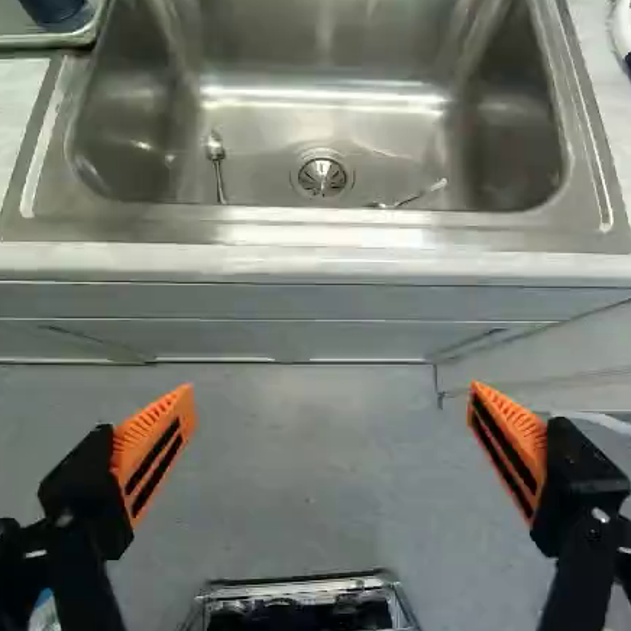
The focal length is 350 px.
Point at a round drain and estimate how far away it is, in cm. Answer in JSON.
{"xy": [323, 175], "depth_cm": 60.8}
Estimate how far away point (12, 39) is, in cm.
38.4
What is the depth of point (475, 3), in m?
0.512
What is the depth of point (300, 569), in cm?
103.1
